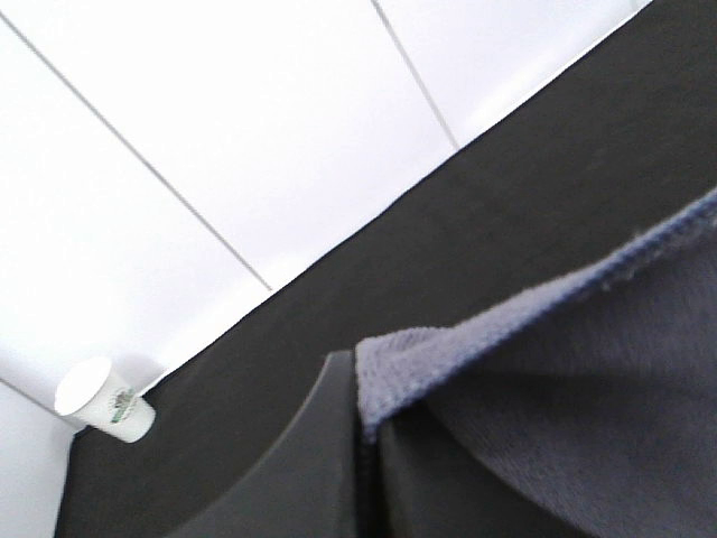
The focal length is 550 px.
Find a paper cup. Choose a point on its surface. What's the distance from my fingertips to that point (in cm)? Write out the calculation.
Where the fingertips would meet: at (355, 390), depth ≈ 12.1 cm
Paper cup: at (93, 395), depth ≈ 67.5 cm
Forward = object depth - fingertip depth = 67.5 - 12.1 = 55.4 cm
Right of the fingertips ≈ -31.8 cm
Down from the fingertips ≈ 15.0 cm
Total distance = √(forward² + right² + down²) = √(55.4² + (-31.8)² + 15.0²) = 65.6 cm
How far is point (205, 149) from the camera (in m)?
0.700
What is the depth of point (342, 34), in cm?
70.1
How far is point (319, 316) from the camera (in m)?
0.728
